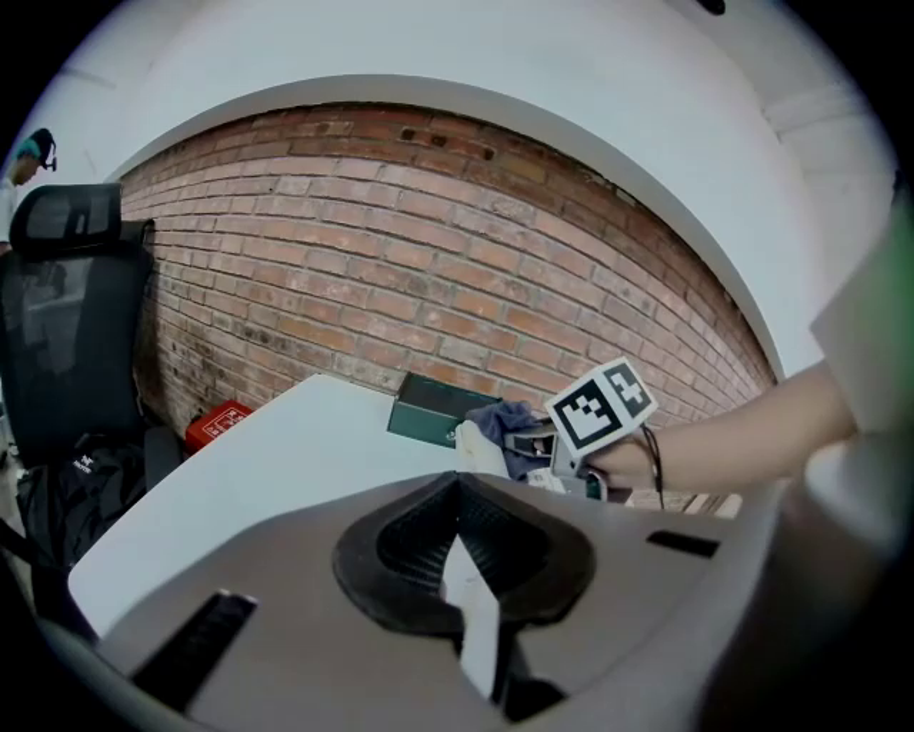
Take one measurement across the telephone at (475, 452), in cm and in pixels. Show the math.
True size ≈ 6.3 cm
Edge pixels: (459, 457), (499, 446)
Apparent size = √((499 − 459)² + (457 − 446)²) = 41 px
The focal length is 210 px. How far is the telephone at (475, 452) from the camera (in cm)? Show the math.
Distance = focal length × true size / apparent size = 210 × 6.3 / 41 = 32.3 cm
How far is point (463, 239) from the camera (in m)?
0.437
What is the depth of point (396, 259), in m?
0.445
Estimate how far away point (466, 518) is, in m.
0.094
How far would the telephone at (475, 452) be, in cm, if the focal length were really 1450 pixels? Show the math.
Distance = focal length × true size / apparent size = 1450 × 6.3 / 41 = 222.8 cm
